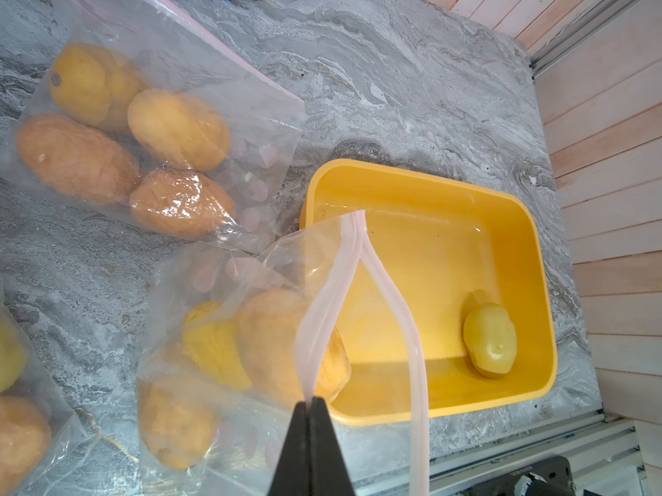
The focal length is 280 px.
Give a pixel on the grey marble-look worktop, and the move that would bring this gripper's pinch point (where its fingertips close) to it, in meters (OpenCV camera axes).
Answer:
(392, 85), offset (0.103, -0.291, 0.358)

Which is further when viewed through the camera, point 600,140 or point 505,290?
point 600,140

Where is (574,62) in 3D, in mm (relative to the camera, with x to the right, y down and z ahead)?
(505, -362, 630)

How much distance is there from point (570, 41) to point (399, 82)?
17.58 inches

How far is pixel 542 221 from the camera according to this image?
551 millimetres

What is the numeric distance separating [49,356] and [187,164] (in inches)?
7.60

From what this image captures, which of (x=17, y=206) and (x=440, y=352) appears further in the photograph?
(x=440, y=352)

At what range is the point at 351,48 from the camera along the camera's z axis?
431 mm

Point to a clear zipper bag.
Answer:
(200, 275)

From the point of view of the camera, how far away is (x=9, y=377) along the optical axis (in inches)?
7.08

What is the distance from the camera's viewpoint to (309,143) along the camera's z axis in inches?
14.44

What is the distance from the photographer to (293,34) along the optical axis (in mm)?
391

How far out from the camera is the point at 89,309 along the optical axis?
233 mm

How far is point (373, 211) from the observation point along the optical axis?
1.258 feet

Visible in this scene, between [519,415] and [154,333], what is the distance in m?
0.507

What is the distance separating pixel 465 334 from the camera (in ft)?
1.312

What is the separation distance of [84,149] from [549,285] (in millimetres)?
676

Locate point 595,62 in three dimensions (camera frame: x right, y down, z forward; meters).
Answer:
(0.521, -0.344, 0.601)

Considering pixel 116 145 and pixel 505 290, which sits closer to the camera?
pixel 116 145

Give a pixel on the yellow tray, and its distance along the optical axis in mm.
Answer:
(428,180), 350 mm
